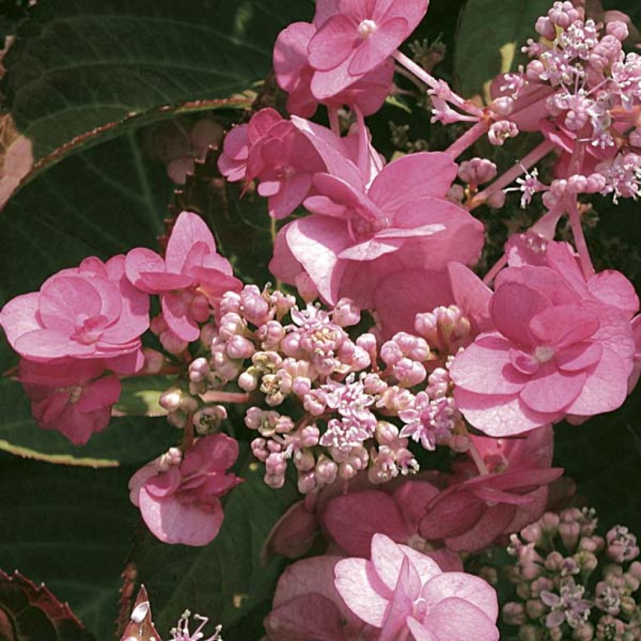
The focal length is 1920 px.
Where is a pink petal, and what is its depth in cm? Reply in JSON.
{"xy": [412, 179], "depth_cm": 37.3}
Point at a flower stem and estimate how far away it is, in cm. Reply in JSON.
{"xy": [512, 173], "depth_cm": 38.8}
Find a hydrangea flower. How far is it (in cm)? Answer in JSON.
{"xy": [184, 275], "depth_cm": 37.3}
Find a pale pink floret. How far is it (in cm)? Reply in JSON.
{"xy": [381, 239], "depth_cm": 36.9}
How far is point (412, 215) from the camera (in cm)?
37.0
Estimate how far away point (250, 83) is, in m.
0.457
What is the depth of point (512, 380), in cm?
36.0
